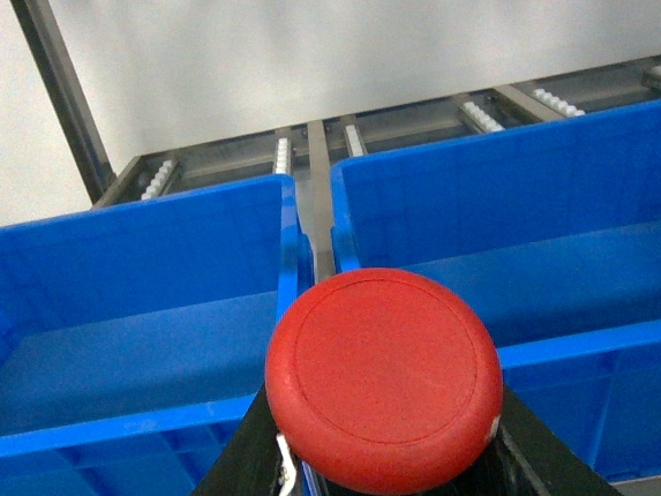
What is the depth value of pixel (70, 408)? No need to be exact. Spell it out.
Fifty-one centimetres.
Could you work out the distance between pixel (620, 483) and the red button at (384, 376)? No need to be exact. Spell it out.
Thirty-six centimetres.
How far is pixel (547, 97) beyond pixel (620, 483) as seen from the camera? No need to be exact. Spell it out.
Seventy-three centimetres.
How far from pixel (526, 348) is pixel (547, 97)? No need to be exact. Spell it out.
Ninety-seven centimetres.
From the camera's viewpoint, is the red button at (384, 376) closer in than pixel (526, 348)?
Yes.
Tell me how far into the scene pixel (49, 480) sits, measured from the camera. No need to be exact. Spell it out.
Twenty-nine centimetres.
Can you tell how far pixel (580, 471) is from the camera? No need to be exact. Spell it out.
Six centimetres.
